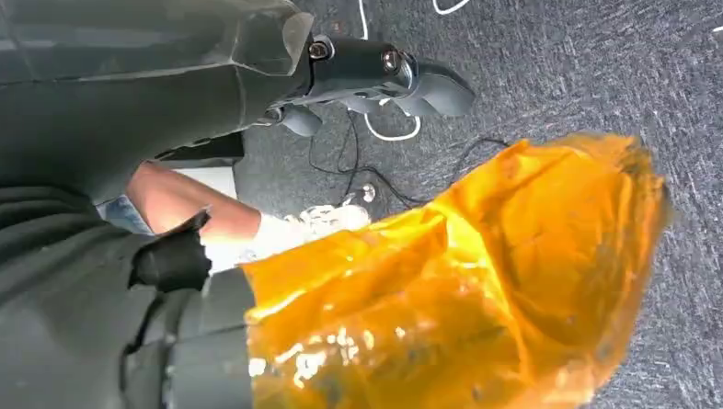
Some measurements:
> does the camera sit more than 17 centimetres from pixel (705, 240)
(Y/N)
Y
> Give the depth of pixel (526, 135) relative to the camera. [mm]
about 568 millimetres
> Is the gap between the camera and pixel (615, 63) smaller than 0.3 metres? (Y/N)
N
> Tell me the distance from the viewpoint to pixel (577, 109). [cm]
about 50.8 centimetres
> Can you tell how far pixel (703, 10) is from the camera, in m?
about 0.393 metres
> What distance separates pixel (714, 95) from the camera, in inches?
about 15.6 inches
